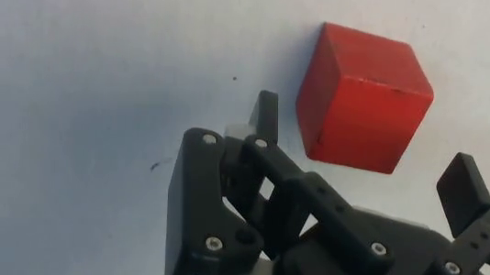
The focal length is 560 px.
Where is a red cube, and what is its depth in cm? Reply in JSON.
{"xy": [362, 95], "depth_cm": 25.7}
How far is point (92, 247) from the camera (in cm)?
37.7
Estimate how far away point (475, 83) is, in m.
0.32
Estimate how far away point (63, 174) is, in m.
0.33
